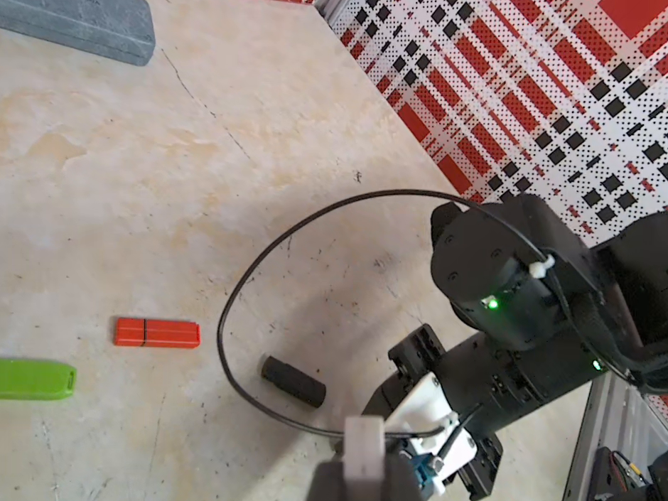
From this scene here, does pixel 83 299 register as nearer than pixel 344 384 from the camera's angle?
Yes

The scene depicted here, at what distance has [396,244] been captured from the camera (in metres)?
0.573

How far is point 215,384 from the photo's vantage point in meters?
0.354

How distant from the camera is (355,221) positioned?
0.549 metres

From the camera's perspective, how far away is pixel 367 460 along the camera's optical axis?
95mm

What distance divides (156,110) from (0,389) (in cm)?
26.6

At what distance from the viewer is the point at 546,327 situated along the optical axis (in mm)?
257

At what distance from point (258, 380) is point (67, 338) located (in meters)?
0.132

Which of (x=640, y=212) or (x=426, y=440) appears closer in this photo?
(x=426, y=440)

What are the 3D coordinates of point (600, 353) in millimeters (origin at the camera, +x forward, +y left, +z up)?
(260, -147, -52)

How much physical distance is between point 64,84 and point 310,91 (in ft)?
1.021

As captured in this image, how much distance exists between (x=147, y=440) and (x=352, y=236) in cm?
28.5

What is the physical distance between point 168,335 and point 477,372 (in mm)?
211

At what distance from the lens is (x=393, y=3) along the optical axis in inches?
31.41

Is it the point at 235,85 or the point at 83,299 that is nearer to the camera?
the point at 83,299

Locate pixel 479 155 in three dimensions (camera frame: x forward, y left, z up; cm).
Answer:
(79.0, -24.8, 15.1)

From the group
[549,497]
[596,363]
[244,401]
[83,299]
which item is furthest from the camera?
[549,497]

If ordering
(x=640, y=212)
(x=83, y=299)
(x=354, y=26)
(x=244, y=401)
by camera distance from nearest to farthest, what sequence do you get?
(x=83, y=299)
(x=244, y=401)
(x=640, y=212)
(x=354, y=26)

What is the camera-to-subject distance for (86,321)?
1.069ft

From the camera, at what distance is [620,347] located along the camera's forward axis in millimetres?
251

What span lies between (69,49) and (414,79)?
0.552 metres

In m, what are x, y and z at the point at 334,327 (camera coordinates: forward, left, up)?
(0.449, -0.002, -0.065)

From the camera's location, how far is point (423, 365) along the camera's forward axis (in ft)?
1.076
